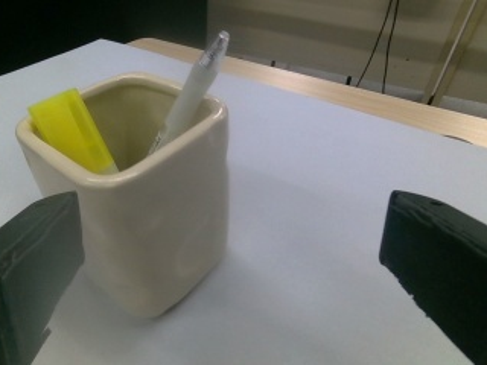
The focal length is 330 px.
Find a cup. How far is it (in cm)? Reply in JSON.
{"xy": [140, 199], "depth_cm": 12.8}
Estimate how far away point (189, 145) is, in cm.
13.5
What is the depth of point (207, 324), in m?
0.185
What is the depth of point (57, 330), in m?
0.186
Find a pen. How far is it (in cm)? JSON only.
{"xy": [189, 95], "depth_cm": 15.5}
